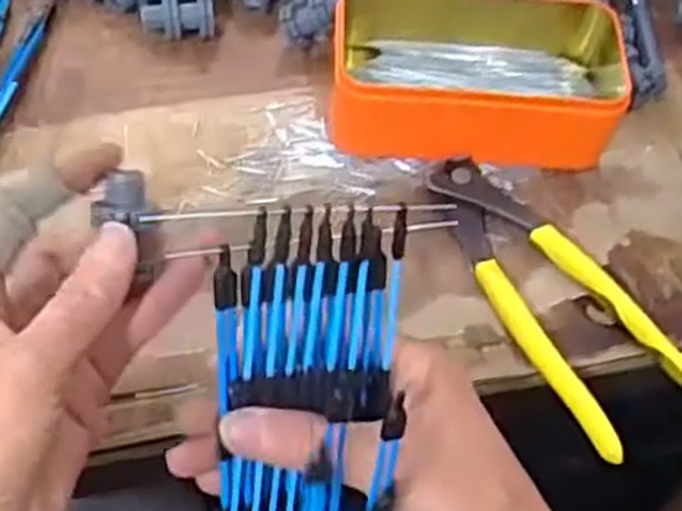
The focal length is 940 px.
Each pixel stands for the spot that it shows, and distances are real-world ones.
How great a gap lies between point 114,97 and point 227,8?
0.295 ft

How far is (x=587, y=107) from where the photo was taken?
1.516ft

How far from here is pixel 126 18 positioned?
0.511 m

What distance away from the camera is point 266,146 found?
47.3 centimetres

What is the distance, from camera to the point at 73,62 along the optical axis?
1.623 ft

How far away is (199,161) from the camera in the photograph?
464mm

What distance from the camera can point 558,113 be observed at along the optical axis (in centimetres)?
46.8

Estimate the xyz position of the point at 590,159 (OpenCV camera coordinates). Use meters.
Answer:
(0.127, -0.048, 0.480)

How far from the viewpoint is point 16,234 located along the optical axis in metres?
0.322

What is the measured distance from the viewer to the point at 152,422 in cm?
39.0

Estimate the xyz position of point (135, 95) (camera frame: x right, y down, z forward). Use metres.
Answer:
(-0.107, -0.082, 0.486)

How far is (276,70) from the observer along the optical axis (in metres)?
0.504

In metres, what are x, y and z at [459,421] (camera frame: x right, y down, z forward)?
(0.042, 0.059, 0.331)

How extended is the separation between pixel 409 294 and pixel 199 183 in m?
0.115
